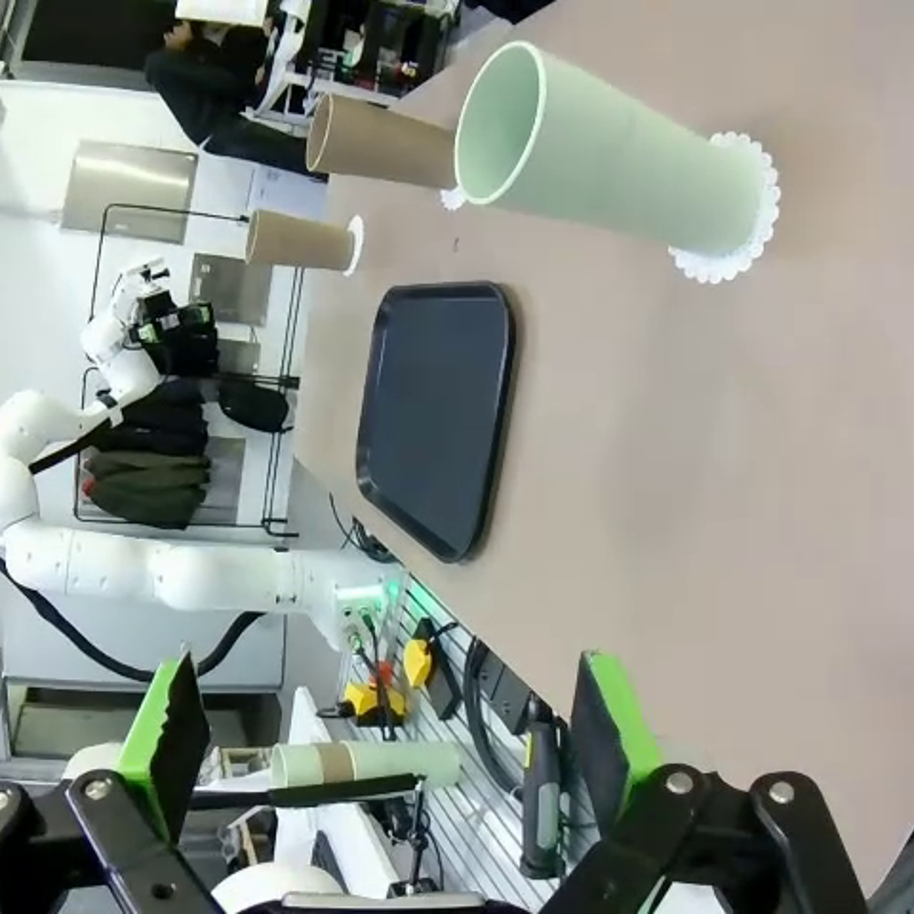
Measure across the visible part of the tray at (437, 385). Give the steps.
Physical size ≈ 26.5 cm
Edge pixels: (415, 537), (452, 285)
Size in pixels = √((452 − 415)² + (537 − 285)²) = 255 px
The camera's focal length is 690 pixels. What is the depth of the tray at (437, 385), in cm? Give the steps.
Distance = focal length × physical size ÷ size in pixels = 690 × 26.5 ÷ 255 = 71.7 cm
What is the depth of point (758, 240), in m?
0.329
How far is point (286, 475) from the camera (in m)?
4.729
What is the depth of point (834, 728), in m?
0.265
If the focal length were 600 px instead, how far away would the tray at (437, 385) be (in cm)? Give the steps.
Distance = focal length × physical size ÷ size in pixels = 600 × 26.5 ÷ 255 = 62.4 cm
